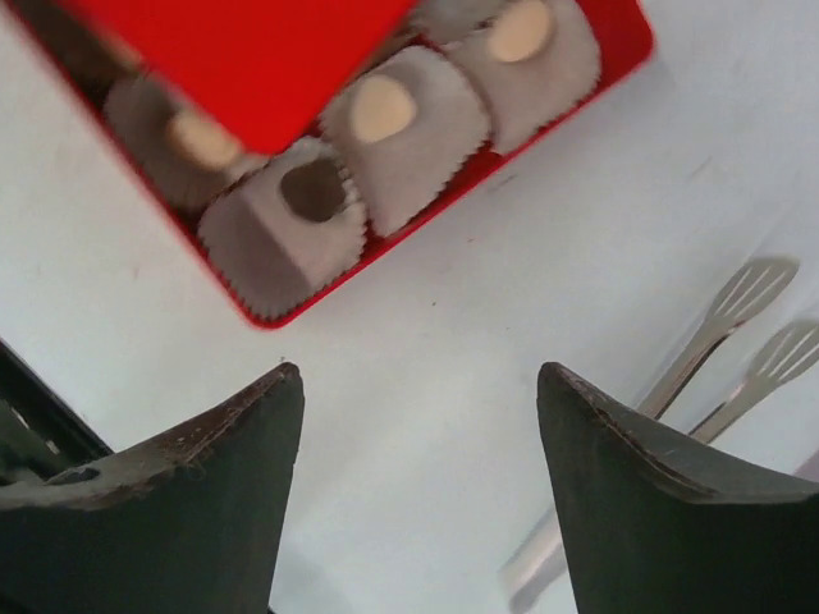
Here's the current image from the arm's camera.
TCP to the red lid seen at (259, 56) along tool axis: 5.1 inches
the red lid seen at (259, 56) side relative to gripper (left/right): left
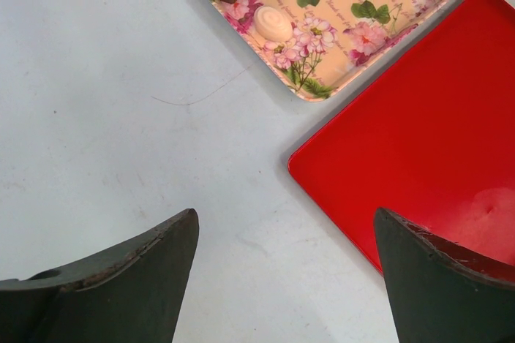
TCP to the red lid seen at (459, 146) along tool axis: 4.4 inches
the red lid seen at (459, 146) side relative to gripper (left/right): right
